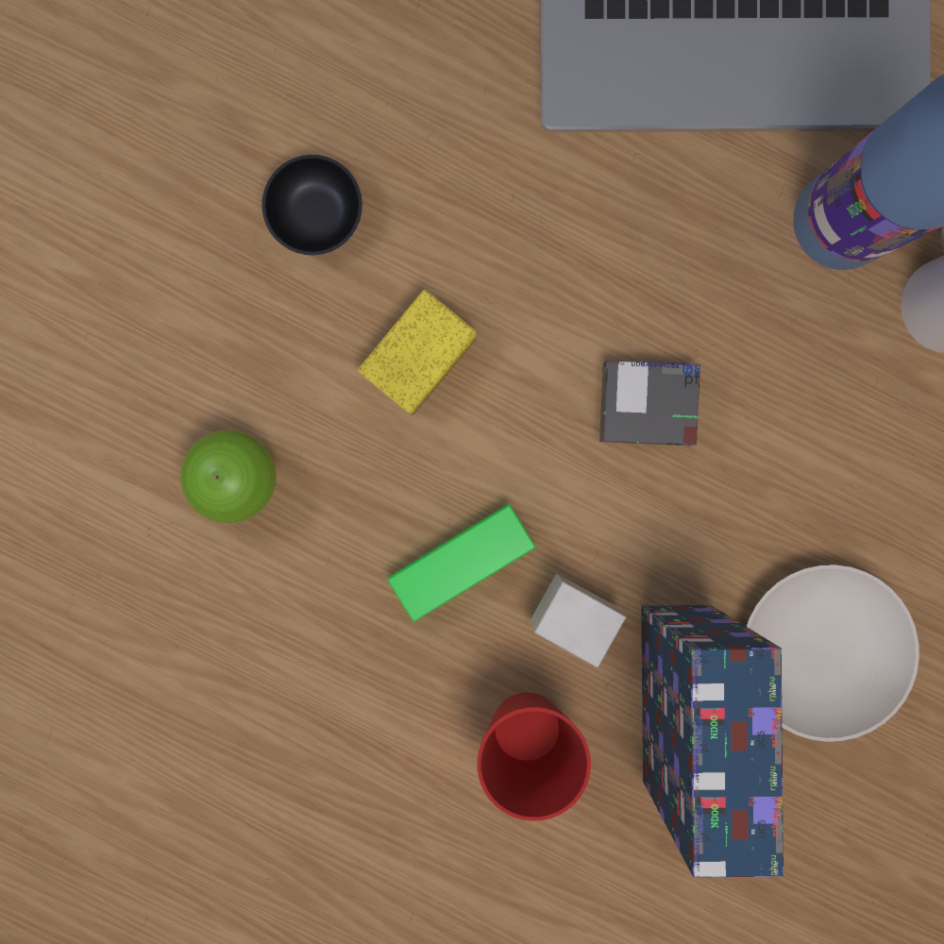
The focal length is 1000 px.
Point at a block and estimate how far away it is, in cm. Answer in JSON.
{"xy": [461, 563], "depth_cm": 86.1}
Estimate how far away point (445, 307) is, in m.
0.85
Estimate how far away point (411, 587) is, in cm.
86.2
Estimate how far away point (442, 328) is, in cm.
84.9
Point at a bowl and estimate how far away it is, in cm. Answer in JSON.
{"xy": [838, 650], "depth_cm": 88.3}
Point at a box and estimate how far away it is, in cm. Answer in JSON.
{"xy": [577, 620], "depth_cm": 82.3}
